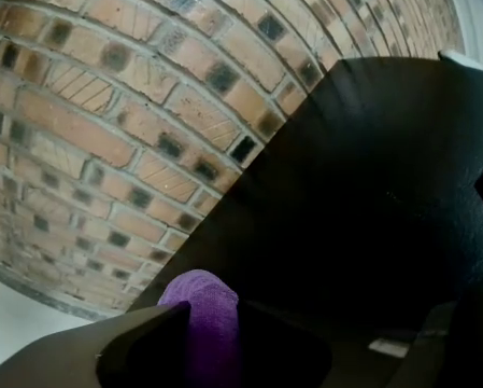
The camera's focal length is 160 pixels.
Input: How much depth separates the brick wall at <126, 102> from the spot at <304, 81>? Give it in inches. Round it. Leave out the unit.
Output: 3
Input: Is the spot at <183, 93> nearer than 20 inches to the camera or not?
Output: yes
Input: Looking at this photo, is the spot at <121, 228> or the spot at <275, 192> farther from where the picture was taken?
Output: spot at <121, 228>
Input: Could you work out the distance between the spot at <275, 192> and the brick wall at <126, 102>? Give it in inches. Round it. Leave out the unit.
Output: 10
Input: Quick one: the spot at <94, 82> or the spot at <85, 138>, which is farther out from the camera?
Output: spot at <85, 138>
